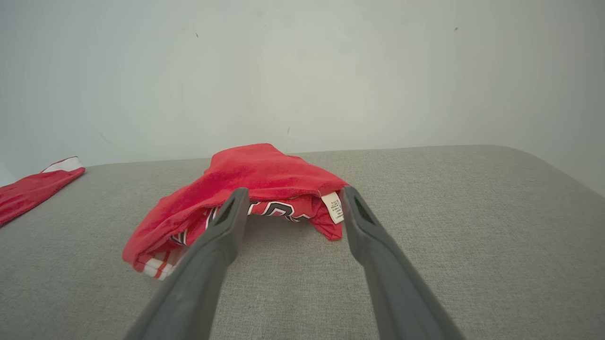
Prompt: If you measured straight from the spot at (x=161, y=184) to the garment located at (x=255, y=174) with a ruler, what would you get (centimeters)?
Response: ~24.3 cm

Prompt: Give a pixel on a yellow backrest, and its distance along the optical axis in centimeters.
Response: There isn't a yellow backrest in this view.

